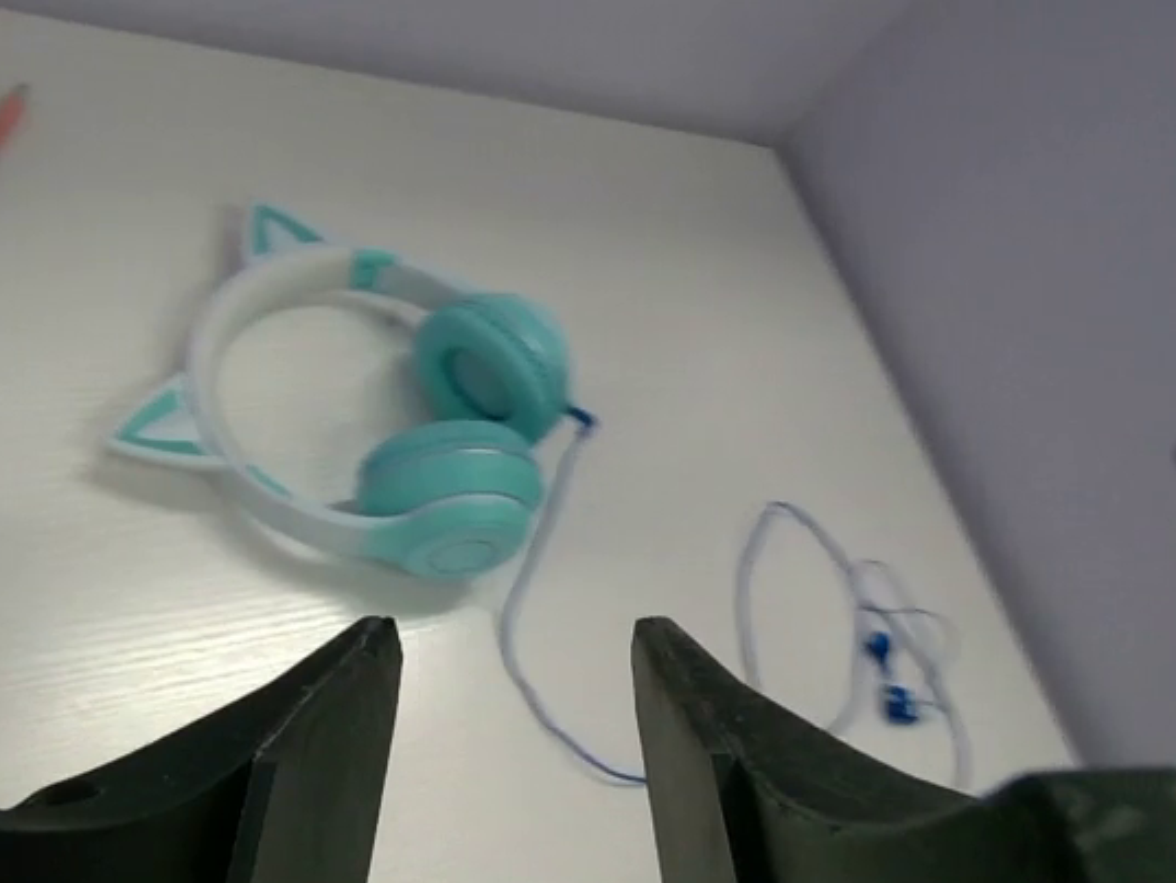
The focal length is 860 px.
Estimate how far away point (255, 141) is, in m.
0.48
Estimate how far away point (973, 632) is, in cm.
65.3
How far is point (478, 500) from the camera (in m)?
0.38
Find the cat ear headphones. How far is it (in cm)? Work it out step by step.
Position in the image: (447, 494)
Opposite edges: (200, 314), (544, 486)
Size in pixels = sqrt((544 - 200)**2 + (486 - 314)**2) = 385 px
True size ~ 18.2 cm
Distance = focal length * true size / size in pixels = 860 * 18.2 / 385 = 40.7 cm
